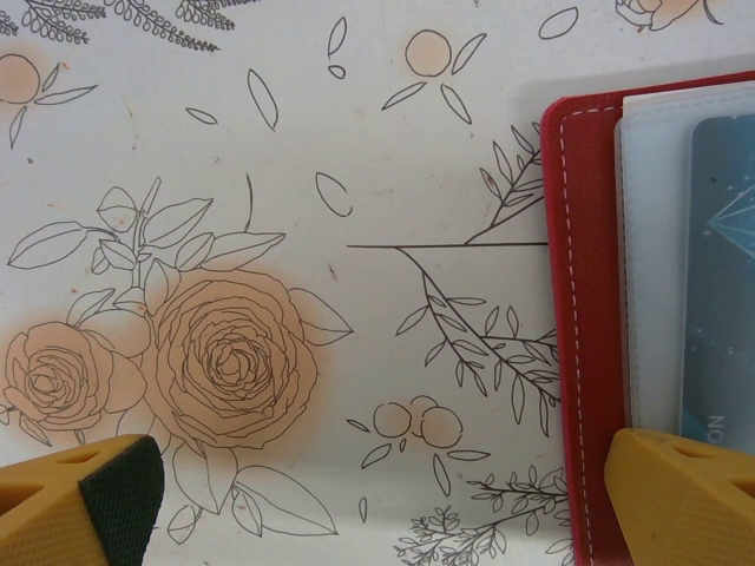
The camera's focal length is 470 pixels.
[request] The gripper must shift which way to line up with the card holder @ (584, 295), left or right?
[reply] right
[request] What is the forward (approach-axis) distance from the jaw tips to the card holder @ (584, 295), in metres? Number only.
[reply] 0.012
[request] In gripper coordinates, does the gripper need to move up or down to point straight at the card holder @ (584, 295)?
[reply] up
